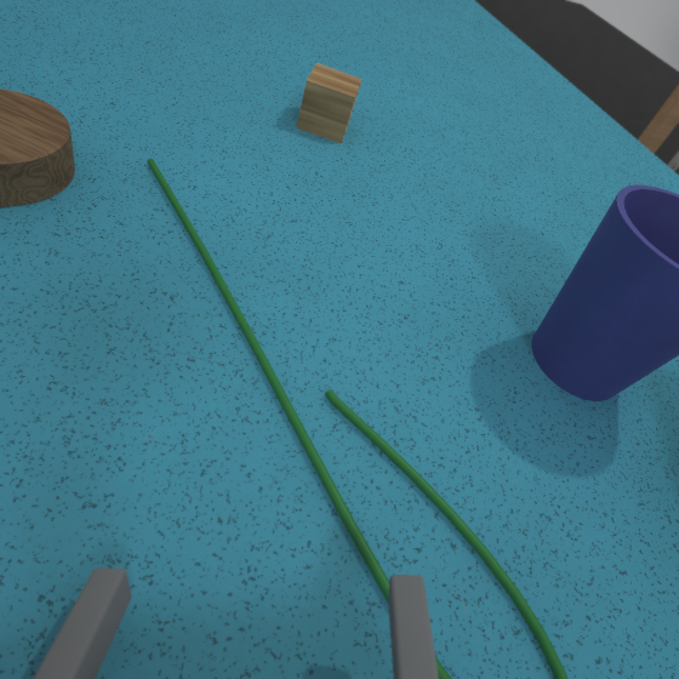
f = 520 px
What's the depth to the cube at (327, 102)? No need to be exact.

31 cm

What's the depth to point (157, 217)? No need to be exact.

24 cm

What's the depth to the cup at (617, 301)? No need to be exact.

20 cm

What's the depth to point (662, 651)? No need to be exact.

17 cm

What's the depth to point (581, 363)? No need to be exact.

22 cm

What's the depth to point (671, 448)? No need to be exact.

23 cm

